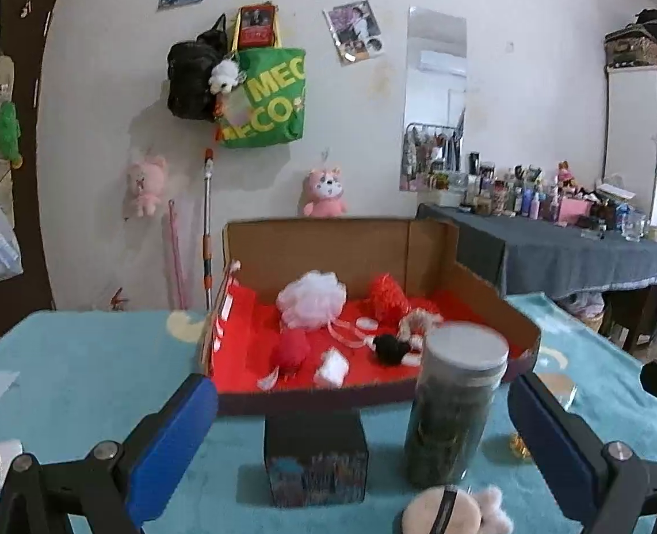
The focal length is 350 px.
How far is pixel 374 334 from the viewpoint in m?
0.473

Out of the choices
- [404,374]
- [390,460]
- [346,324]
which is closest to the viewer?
[390,460]

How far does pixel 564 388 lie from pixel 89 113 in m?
1.797

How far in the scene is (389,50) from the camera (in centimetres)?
130.6

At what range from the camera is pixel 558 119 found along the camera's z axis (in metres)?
1.474

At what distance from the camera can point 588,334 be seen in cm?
44.8

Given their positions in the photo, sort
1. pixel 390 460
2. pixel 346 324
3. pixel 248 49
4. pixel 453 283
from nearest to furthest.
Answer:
pixel 390 460 < pixel 346 324 < pixel 453 283 < pixel 248 49

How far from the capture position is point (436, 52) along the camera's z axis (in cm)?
132.4

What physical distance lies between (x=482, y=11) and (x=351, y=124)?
36.26 inches

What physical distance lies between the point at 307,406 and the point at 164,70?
4.876 ft

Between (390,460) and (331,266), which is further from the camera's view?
(331,266)

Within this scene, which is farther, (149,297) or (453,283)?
(149,297)

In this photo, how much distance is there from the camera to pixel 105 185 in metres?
1.324

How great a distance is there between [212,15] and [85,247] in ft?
3.867

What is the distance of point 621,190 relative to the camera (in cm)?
135.2

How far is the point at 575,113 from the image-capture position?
1466mm

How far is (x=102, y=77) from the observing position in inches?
46.00

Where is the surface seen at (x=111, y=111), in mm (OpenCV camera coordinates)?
(-967, -677, 1230)

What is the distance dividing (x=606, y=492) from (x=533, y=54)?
200.0 cm

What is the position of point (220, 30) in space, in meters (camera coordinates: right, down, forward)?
(-0.463, -0.955, 1.153)

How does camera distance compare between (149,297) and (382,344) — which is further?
(149,297)

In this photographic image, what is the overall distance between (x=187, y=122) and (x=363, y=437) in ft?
4.720

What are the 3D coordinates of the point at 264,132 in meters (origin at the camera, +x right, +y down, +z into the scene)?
(-0.238, -0.484, 1.199)
